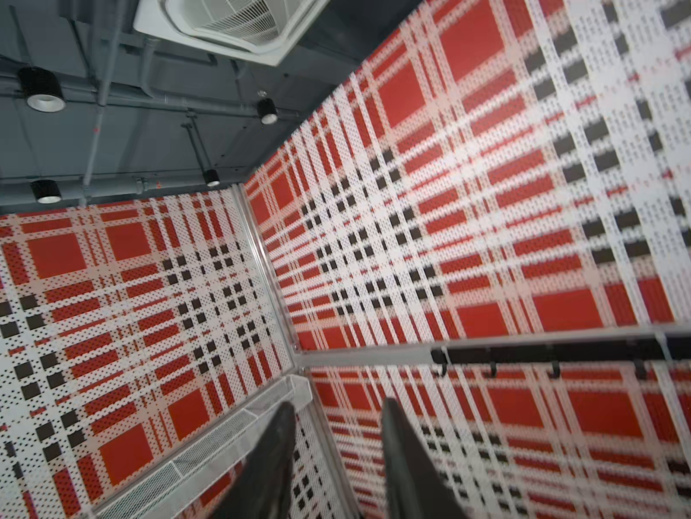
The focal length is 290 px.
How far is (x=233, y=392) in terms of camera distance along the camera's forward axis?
2.313ft

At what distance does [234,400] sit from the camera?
2.298 feet

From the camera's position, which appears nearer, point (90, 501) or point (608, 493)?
point (608, 493)

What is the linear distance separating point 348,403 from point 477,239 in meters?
0.529

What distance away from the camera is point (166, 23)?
155.3 cm

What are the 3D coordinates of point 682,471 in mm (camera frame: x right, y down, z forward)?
(432, 254, 383)

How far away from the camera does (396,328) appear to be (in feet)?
1.959

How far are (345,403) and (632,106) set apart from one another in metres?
0.751

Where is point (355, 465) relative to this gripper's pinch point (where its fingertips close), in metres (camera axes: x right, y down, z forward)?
(0.030, 0.483, 0.720)

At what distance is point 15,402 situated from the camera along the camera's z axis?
0.469 meters

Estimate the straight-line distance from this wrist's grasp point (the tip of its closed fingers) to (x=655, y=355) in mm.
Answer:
422

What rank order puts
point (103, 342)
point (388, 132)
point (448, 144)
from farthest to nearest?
point (103, 342) → point (388, 132) → point (448, 144)

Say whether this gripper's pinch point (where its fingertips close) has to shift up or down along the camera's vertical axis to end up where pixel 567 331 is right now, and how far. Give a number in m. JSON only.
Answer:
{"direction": "down", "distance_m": 0.044}

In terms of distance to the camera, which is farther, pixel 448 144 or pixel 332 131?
pixel 332 131

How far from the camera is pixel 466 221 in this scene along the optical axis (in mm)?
453

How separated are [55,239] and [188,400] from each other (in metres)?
0.395

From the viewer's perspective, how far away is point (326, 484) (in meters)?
0.833

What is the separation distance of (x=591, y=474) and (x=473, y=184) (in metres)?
0.451

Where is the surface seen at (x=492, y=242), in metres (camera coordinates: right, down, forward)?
(0.221, -0.024, 0.437)

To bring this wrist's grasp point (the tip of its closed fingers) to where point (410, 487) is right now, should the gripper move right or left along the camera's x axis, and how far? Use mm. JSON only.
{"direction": "right", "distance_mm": 16}

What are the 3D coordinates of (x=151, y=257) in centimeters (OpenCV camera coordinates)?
(-43.5, -0.6, 64.6)

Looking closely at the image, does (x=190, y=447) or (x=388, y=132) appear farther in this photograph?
(x=190, y=447)

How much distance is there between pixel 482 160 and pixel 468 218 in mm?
81

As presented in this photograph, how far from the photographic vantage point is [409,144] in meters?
0.478

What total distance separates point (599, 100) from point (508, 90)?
0.318ft

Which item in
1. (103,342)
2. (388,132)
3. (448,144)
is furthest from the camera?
(103,342)

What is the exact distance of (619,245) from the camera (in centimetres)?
35.0
